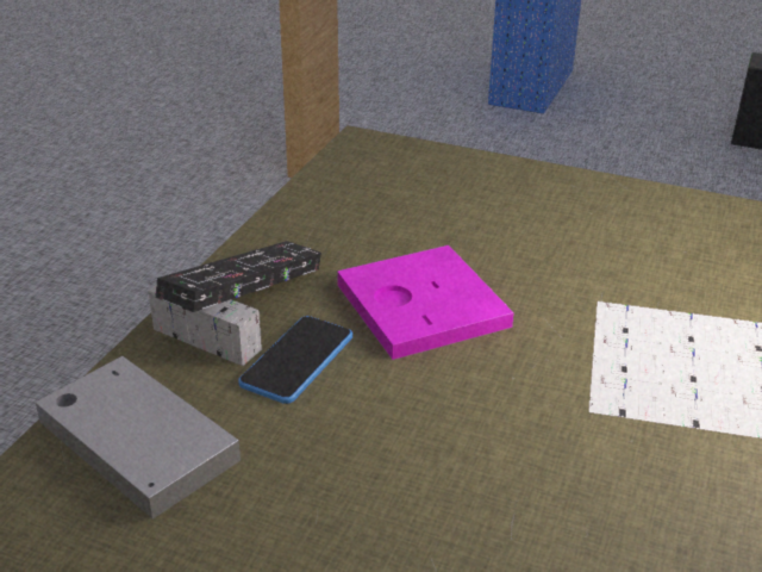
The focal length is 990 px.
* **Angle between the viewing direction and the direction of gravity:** 56 degrees
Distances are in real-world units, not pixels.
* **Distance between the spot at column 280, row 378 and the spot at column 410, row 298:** 20.6 cm
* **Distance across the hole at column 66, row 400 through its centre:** 2.1 cm
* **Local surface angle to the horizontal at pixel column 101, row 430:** 0 degrees
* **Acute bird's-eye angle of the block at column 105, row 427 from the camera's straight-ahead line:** 47 degrees
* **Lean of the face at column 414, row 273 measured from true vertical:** 90 degrees
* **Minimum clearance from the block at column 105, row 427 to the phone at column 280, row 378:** 7.2 cm
